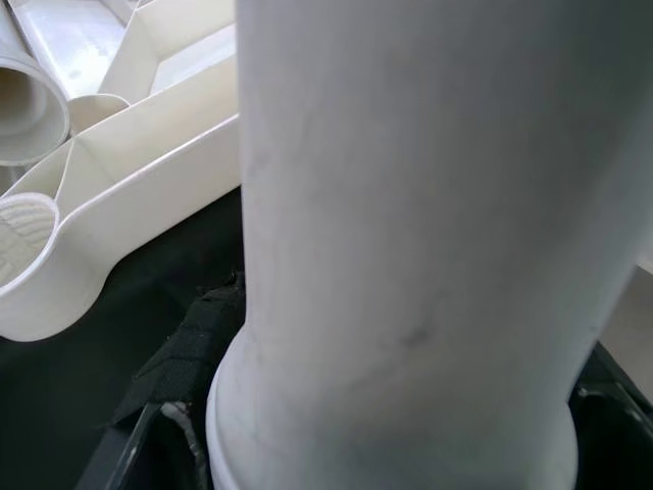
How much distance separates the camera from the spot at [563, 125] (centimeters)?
4.4cm
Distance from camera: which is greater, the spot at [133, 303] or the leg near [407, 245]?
The spot at [133, 303]
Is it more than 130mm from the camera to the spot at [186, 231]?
Yes
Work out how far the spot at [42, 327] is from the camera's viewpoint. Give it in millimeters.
170mm
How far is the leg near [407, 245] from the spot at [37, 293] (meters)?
0.170m
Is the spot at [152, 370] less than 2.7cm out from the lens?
No
